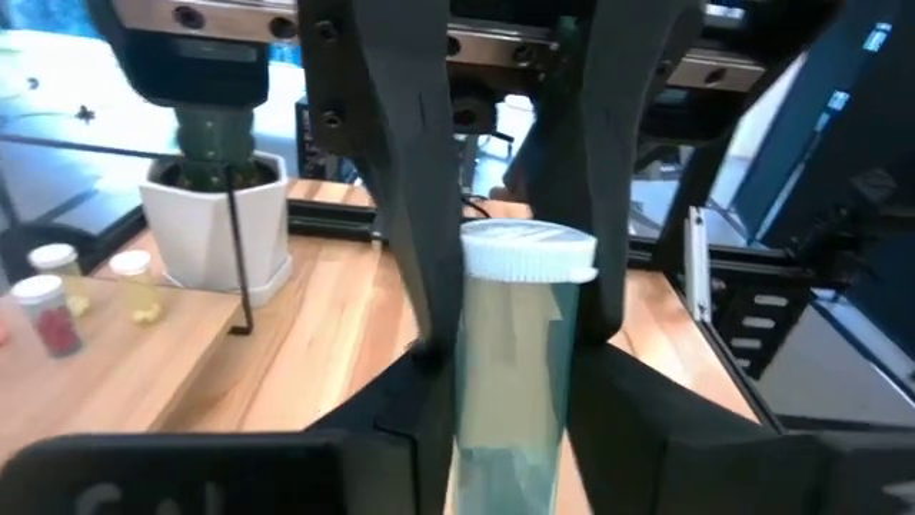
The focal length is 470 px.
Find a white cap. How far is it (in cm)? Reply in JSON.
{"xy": [519, 251], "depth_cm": 8.1}
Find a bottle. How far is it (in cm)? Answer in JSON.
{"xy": [52, 258], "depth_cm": 36.9}
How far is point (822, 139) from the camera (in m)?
2.40
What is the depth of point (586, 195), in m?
0.10
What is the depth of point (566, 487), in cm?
36.7
